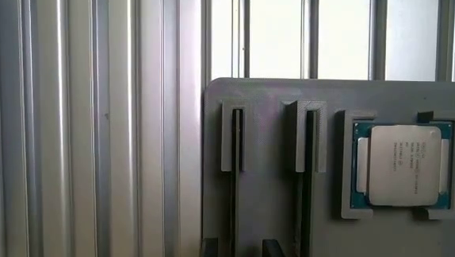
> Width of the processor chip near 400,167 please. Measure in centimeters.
3.8
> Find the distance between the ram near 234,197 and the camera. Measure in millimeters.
163
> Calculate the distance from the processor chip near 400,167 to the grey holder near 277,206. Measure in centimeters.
6.7
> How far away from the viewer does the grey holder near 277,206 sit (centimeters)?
17.7
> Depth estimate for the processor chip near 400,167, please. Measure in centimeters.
16.2
